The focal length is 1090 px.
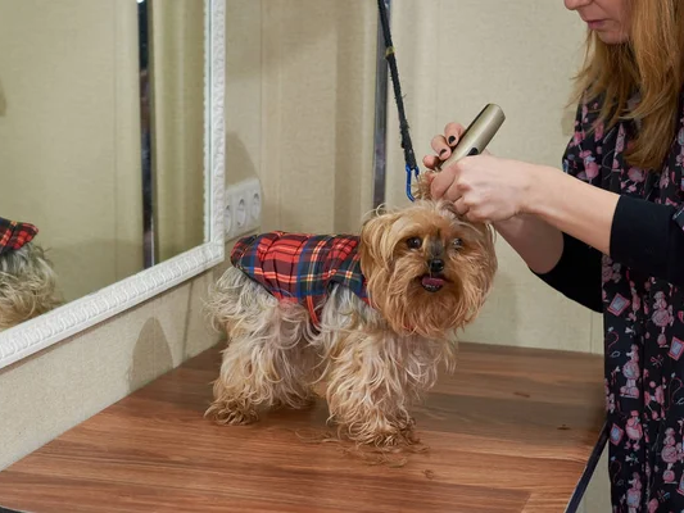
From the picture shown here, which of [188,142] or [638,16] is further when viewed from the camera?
[188,142]

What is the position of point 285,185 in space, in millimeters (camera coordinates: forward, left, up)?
(2167, 112, 142)

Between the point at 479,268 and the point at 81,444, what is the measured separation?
589mm

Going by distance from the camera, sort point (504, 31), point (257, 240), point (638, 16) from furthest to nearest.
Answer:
point (504, 31), point (257, 240), point (638, 16)

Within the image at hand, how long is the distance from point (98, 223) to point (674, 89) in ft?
2.65

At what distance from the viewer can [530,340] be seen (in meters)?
2.07

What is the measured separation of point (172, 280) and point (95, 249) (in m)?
0.23

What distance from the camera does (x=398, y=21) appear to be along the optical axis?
199cm

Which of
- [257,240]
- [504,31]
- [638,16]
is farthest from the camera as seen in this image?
[504,31]

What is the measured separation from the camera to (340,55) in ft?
6.81

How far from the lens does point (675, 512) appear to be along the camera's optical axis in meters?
1.37

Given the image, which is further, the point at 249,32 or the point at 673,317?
the point at 249,32

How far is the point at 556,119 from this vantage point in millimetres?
1987

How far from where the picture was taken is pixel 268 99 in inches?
83.8

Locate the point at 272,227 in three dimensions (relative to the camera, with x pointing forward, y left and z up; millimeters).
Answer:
(2188, 139, 58)

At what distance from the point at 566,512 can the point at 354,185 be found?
95 centimetres

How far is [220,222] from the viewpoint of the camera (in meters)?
1.92

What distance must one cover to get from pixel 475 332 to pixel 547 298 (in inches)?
6.0

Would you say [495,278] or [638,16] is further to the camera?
[495,278]

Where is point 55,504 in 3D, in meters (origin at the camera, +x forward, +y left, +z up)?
(1.28, 0.34, -0.29)

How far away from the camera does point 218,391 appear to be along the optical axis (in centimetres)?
161

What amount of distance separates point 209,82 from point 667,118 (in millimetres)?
821

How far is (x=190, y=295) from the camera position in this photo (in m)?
1.88
